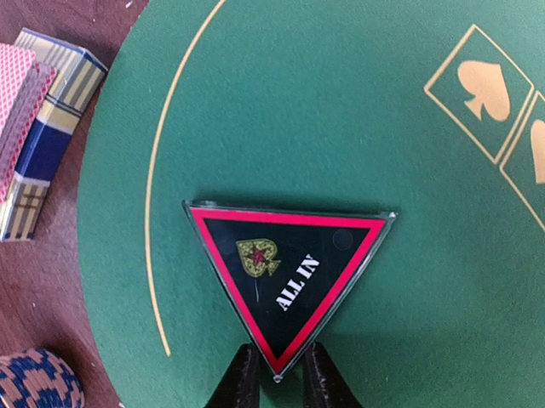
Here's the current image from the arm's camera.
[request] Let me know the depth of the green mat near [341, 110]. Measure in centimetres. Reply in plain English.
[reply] The depth of the green mat near [341, 110] is 9.8 centimetres.
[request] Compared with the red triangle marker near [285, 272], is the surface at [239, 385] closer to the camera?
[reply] Yes
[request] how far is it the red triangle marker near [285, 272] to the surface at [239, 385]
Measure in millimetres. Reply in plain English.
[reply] The red triangle marker near [285, 272] and the surface at [239, 385] sit about 37 millimetres from each other.
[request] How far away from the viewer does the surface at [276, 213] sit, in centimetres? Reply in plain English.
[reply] From the viewpoint of this photo, the surface at [276, 213] is 8.9 centimetres away.
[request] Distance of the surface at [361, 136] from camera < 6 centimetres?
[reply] No
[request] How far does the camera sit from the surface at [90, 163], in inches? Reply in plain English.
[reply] In camera coordinates, the surface at [90, 163] has a depth of 4.0 inches.
